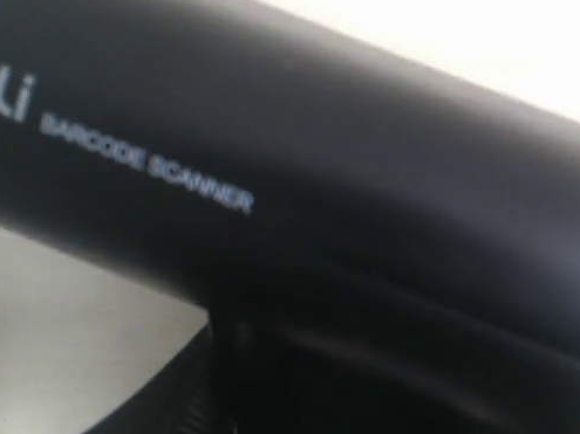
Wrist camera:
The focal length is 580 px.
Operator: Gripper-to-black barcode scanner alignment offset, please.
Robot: 1.1 cm right, then 4.7 cm up
